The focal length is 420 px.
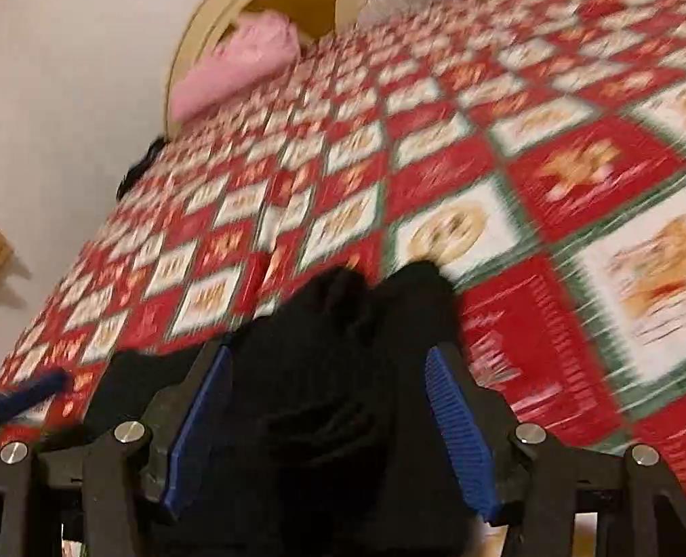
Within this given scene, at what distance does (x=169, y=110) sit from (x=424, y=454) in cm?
220.5

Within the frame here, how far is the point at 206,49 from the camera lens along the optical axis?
1.687 metres

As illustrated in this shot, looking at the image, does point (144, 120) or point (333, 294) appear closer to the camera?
point (333, 294)

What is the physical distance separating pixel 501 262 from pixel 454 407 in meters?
0.126

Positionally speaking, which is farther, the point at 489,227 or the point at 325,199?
the point at 325,199

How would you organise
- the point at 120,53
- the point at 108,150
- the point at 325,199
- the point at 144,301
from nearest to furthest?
1. the point at 325,199
2. the point at 144,301
3. the point at 120,53
4. the point at 108,150

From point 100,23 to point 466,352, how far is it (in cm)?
236.4

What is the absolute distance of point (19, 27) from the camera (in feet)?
5.041

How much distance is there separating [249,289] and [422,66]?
0.510 metres

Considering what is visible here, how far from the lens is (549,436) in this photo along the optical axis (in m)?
0.075

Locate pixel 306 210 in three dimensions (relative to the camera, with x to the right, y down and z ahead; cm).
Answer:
(-4.0, -7.3, 44.3)

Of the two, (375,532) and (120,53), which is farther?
(120,53)

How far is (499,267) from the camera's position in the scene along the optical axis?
0.200 m

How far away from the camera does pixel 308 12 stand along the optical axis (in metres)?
1.567

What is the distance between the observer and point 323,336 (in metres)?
0.196

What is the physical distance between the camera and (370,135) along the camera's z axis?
0.511m

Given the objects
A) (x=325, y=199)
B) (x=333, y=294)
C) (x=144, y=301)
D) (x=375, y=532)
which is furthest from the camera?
(x=144, y=301)

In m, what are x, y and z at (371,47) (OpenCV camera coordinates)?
(0.082, -0.612, 0.987)

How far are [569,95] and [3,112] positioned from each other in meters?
2.336

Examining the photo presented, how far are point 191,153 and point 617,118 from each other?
1124 millimetres

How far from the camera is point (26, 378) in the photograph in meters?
0.522

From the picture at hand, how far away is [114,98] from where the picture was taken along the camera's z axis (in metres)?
1.863

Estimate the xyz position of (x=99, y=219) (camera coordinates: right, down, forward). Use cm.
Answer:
(-132.5, -29.6, 197.9)
